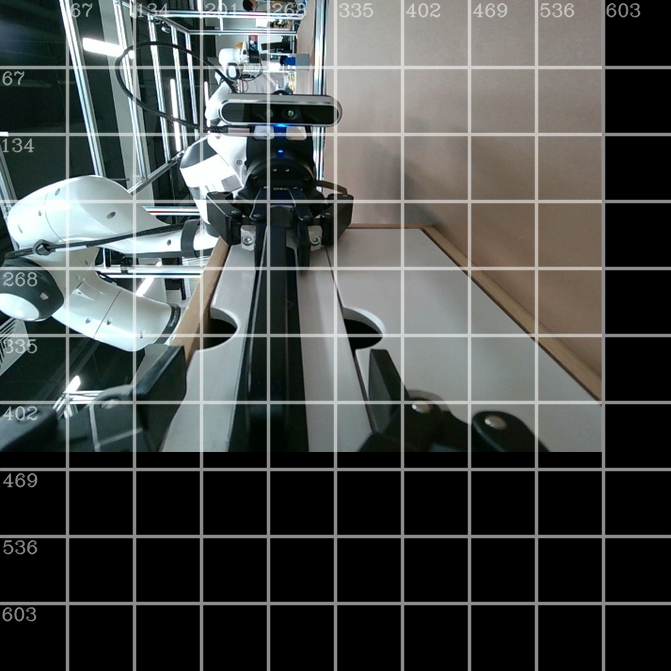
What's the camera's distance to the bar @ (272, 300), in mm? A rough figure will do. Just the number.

165

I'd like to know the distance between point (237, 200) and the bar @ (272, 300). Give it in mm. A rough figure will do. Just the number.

160

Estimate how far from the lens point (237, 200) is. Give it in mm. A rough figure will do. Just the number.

309

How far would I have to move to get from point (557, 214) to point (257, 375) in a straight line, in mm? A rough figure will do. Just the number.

181

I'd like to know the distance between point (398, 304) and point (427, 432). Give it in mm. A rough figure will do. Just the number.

129

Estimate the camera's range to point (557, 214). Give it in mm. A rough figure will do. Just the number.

198

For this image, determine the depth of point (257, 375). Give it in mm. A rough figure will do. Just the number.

129

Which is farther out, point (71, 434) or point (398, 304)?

point (398, 304)

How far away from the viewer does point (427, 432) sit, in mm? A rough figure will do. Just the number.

97

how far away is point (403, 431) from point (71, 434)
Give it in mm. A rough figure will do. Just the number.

92

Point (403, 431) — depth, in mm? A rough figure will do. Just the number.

97

